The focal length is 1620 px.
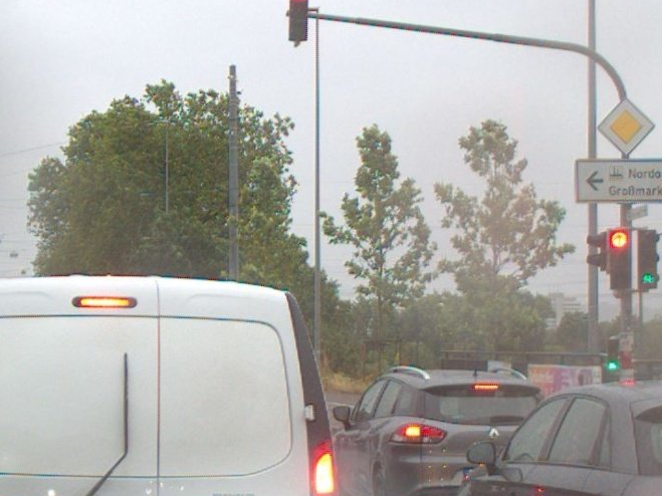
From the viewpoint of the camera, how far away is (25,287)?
574cm

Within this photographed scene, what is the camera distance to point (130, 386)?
5704 millimetres

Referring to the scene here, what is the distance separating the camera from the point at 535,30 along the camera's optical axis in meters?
23.8

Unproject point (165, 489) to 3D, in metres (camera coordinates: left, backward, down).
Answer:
(0.59, -5.69, 0.81)

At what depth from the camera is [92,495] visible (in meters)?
5.62

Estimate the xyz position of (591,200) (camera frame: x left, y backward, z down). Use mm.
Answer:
(-3670, -23738, -627)

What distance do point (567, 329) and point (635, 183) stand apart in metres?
2.20

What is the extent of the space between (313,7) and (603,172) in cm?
470

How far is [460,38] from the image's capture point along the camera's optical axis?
24.0 metres

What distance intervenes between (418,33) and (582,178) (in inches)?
120

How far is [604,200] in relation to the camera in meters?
23.7

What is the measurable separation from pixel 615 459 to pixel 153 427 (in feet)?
9.90

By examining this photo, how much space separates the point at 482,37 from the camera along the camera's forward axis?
942 inches

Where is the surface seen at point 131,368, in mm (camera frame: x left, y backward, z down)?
(710, -5727, 408)

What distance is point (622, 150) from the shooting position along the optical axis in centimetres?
2397

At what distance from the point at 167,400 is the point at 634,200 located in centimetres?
1879

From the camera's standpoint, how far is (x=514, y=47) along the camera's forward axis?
23.8m

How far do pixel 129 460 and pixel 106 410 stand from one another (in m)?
0.19
